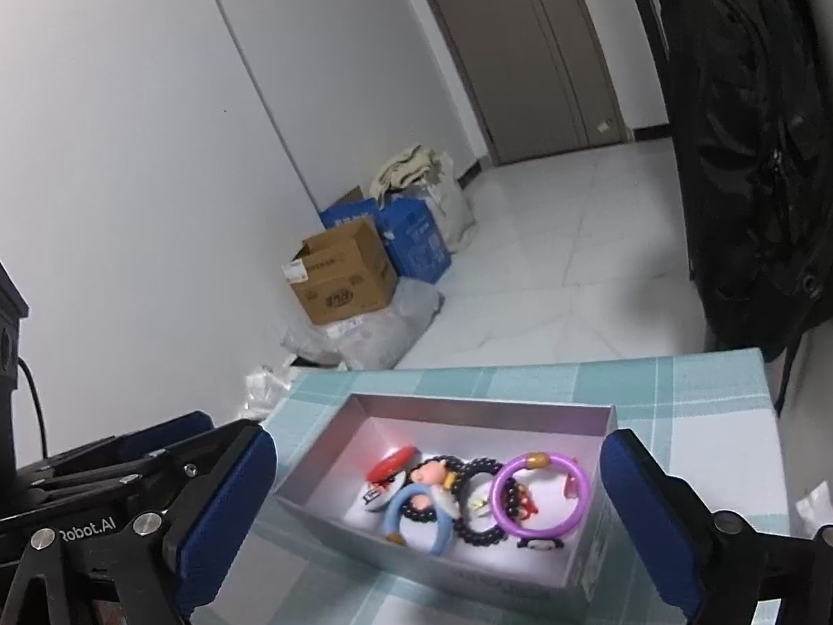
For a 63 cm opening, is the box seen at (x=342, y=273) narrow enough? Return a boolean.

True

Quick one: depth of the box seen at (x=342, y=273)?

116.8 cm.

